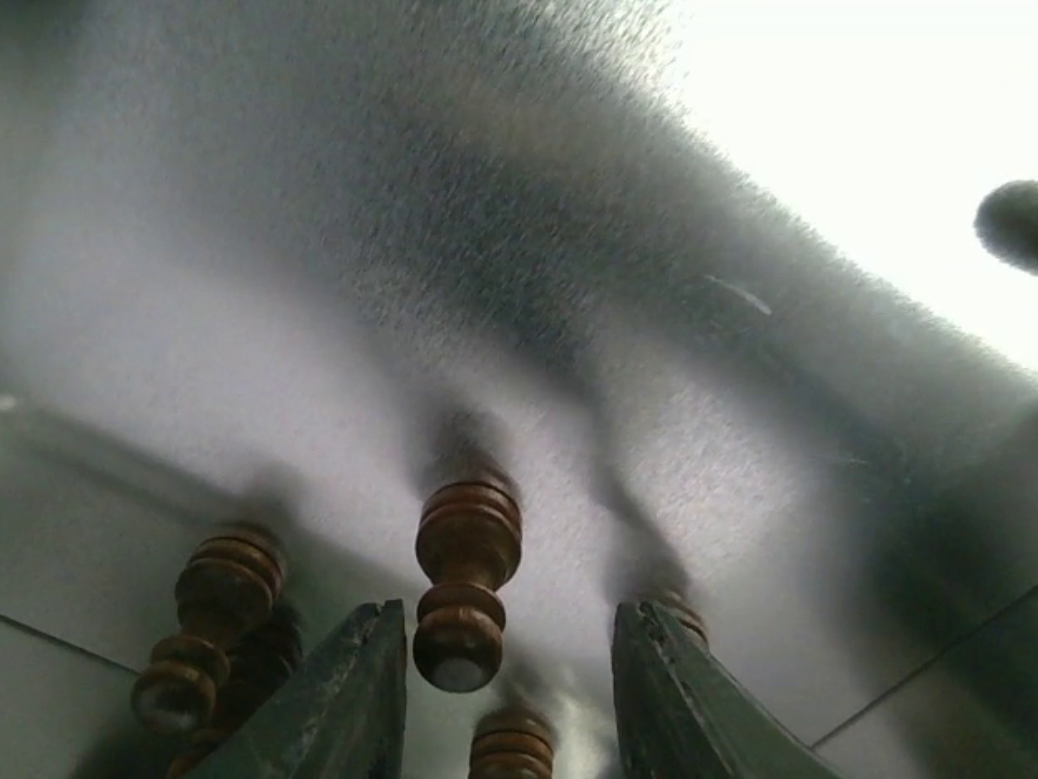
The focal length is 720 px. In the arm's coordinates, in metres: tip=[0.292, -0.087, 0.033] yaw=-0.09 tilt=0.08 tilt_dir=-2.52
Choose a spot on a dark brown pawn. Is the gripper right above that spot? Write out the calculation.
Dark brown pawn: at (234, 572)
Where the gripper would land: (507, 638)
Error right in the image ≈ -0.043 m
Error up in the image ≈ -0.003 m
Image right, in the arm's axes = (cos(yaw), sin(yaw)) = (cos(-0.09), sin(-0.09)) = (0.996, -0.090)
Image up, in the arm's axes = (-sin(yaw), cos(yaw)) = (0.090, 0.996)
Move = error right * image right + error up * image up = -0.043 * (0.996, -0.090) + (-0.003) * (0.090, 0.996) = (-0.043, 0.001) m
Goal = tip + move = (0.292, -0.087) + (-0.043, 0.001) = (0.249, -0.086) m
Distance to move = sqrt((-0.043)^2 + 0.001^2) = 0.043 m
Lined up (within 0.02 m)? 0.043 >= 0.02, so no
